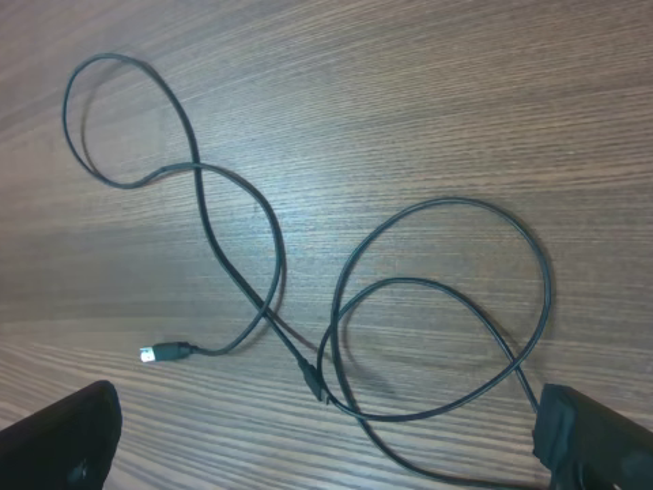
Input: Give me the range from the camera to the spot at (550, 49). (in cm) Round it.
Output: 24 cm
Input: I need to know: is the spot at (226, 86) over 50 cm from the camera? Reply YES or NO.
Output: NO
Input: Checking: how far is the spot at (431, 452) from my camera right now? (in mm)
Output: 273 mm
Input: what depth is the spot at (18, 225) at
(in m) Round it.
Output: 0.50 m
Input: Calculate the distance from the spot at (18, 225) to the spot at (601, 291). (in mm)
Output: 566 mm
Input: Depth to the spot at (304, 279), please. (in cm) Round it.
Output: 32 cm
